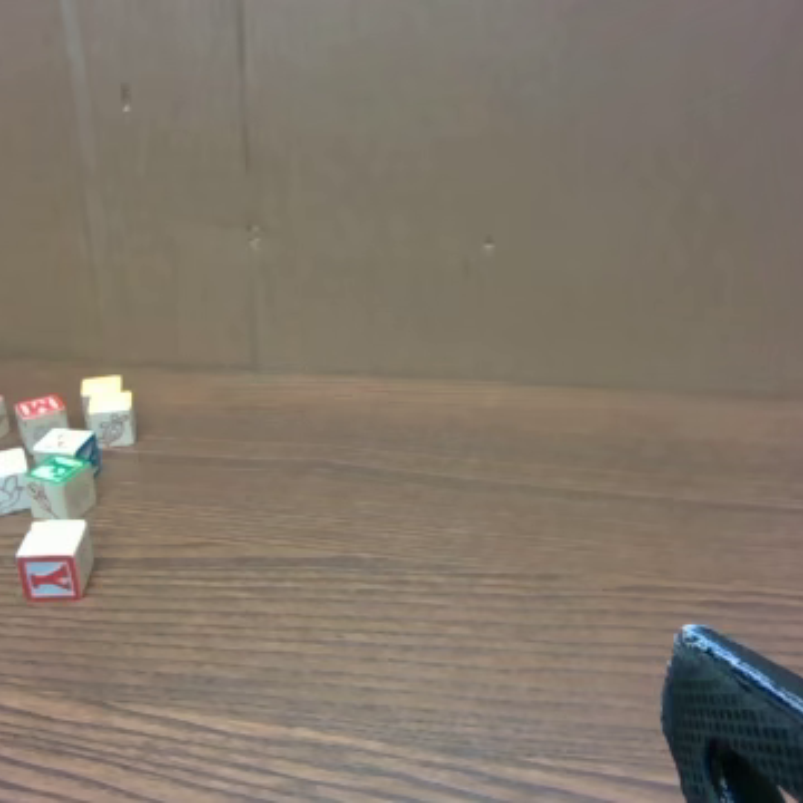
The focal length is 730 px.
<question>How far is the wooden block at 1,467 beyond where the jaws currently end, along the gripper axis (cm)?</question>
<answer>In the gripper's forward direction, the gap from the tips to the wooden block at 1,467 measures 31.7 centimetres.</answer>
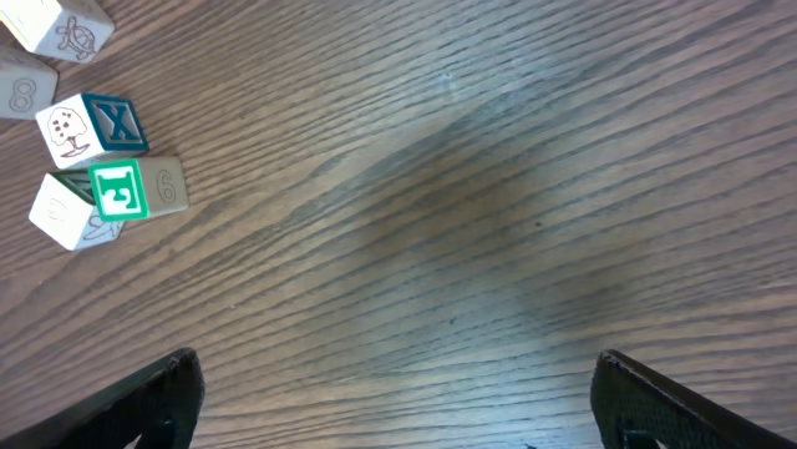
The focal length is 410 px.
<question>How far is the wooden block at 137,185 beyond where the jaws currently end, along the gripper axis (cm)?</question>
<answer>In the gripper's forward direction, the gap from the tips to the wooden block at 137,185 measures 11.3 centimetres.</answer>
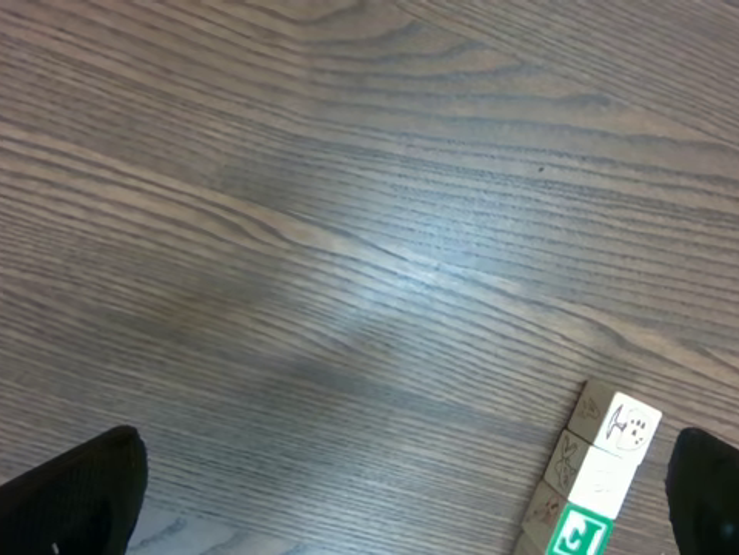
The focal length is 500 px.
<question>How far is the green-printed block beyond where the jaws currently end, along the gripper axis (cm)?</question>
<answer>In the gripper's forward direction, the gap from the tips to the green-printed block measures 10.0 centimetres.</answer>
